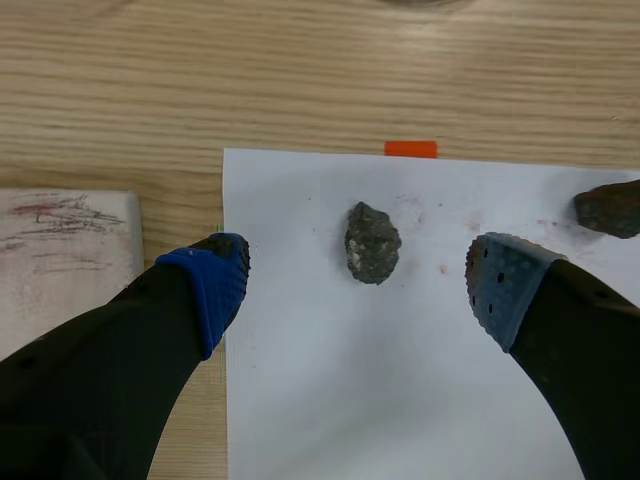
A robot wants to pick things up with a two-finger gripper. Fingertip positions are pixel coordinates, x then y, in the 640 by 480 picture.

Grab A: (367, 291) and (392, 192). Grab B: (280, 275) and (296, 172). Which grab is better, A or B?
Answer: A

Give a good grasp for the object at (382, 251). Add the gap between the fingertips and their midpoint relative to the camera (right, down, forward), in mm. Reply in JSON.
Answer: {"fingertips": [[316, 238], [418, 241]], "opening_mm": 41, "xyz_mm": [18, -3, 157]}

